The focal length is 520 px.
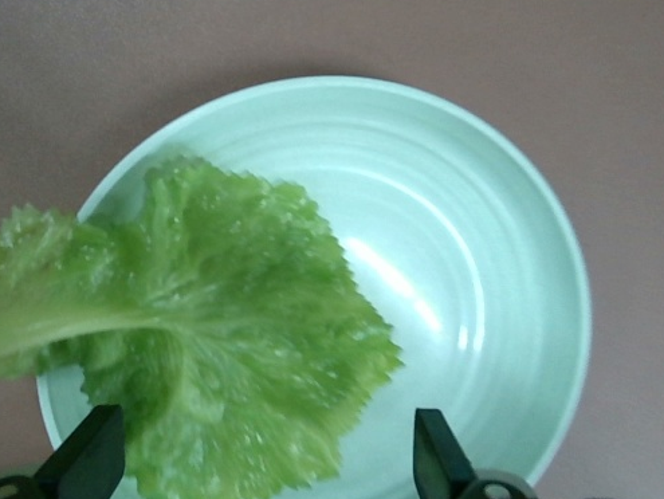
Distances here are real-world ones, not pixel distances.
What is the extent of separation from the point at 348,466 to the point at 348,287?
0.264 feet

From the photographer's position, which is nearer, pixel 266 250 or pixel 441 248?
pixel 266 250

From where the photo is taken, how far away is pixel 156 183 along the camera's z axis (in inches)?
6.38

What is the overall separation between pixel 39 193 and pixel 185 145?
0.062 metres

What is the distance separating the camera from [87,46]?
17.3 centimetres

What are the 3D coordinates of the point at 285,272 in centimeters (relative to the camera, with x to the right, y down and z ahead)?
(-1.7, 0.9, 19.0)

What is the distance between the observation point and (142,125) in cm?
18.3

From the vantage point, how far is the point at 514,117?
208 mm

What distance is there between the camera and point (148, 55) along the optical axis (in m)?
0.178

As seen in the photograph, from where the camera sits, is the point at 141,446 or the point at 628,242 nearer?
the point at 141,446

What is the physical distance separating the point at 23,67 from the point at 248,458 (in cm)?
16.0

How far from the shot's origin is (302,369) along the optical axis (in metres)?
0.199

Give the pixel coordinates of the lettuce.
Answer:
[223,331]

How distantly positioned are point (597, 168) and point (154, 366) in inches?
7.53

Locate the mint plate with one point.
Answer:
[484,251]

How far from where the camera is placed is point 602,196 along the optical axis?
22.4 cm

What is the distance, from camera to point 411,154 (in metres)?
0.190

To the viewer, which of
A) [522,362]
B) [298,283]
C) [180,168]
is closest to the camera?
[180,168]

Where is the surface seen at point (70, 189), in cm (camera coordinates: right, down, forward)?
(-9.5, -2.2, 18.3)
